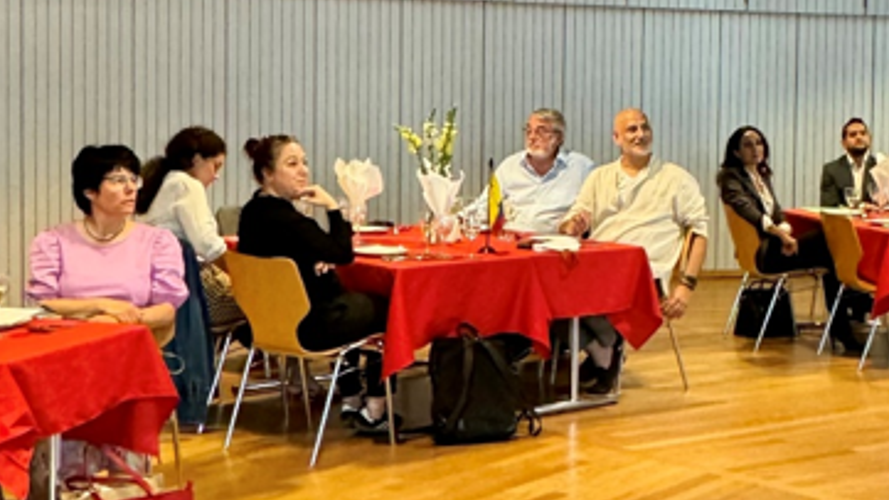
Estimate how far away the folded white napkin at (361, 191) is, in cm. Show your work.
Endpoints: (358, 158), (358, 225)
Actual span: about 34.0 cm
Apparent span = 225 - 158 = 67 px
Focal length: about 1550 px
Depth = focal length * actual span / apparent span = 1550 * 34.0 / 67 = 786.6 cm
